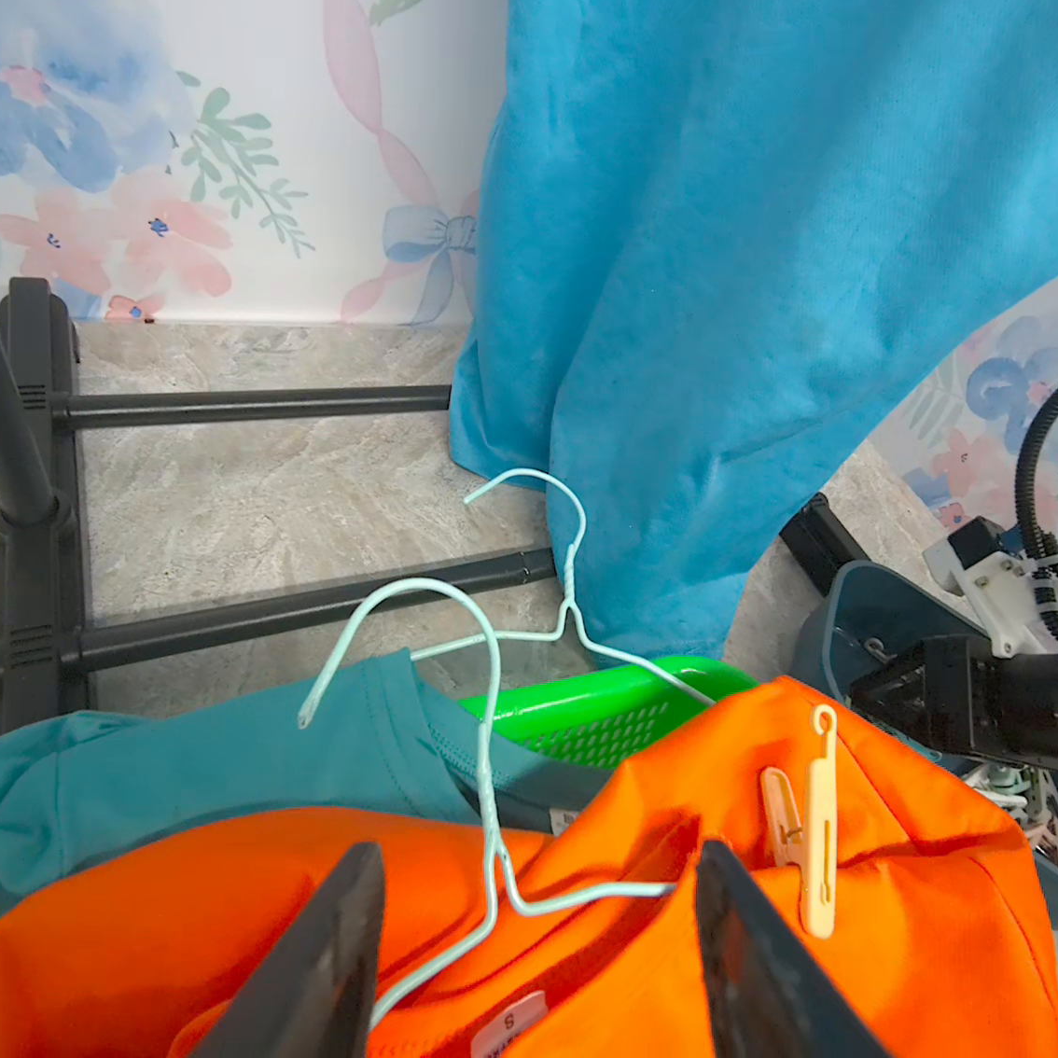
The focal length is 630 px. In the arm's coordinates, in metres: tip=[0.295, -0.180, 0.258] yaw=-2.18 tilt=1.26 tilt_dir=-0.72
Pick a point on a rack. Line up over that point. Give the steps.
Rack: pixel (4, 364)
Going straight down, the gripper lands at: (407, 998)
Gap right in the picture ≈ -0.199 m
Gap up in the picture ≈ 0.196 m
Picture right, in the arm's axes = (cos(yaw), sin(yaw)) = (cos(-2.18), sin(-2.18)) = (-0.572, -0.820)
Picture up, in the arm's axes = (-sin(yaw), cos(yaw)) = (0.820, -0.572)
Move = gap right × picture right + gap up × picture up = -0.199 × (-0.572, -0.820) + 0.196 × (0.820, -0.572) = (0.275, 0.051) m
Goal = tip + move = (0.295, -0.180) + (0.275, 0.051) = (0.570, -0.129) m
Distance to move = √(0.275² + 0.051²) = 0.280 m
Lined up before moving (within 0.02 m)? 0.280 ≥ 0.02, so no
